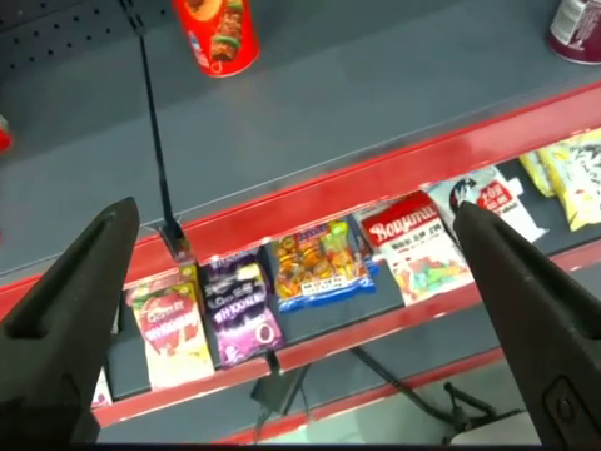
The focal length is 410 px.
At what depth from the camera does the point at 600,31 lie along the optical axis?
0.322 meters

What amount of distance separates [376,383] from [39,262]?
85.1 cm

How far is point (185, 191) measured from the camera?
32.9cm

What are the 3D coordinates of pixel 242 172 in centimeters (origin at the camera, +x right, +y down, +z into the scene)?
(-4.8, -4.3, 33.1)

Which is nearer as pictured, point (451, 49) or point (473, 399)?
point (451, 49)

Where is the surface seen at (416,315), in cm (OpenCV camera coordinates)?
(19.0, 14.9, 68.7)

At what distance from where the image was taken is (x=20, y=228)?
33.7 centimetres

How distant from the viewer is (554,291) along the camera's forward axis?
0.096 meters

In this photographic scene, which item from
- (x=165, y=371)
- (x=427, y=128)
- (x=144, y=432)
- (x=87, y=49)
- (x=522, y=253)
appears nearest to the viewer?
(x=522, y=253)

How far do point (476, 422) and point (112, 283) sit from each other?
3.641 feet

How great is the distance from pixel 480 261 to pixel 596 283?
3.774 feet

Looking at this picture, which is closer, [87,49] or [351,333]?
[87,49]

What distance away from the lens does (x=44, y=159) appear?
0.380 m

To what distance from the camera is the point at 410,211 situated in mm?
708

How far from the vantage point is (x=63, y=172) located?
36.6cm

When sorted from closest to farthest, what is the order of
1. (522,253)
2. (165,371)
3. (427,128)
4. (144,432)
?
(522,253), (427,128), (165,371), (144,432)

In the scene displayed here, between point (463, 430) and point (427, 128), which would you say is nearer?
point (427, 128)

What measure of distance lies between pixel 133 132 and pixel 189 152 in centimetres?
7.3

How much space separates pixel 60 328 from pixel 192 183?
0.873 feet

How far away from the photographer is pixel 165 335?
67.0cm

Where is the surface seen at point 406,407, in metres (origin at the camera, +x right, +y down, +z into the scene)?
(0.260, 0.453, 1.022)

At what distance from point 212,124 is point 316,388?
2.614 feet

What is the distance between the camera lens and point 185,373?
0.653 m
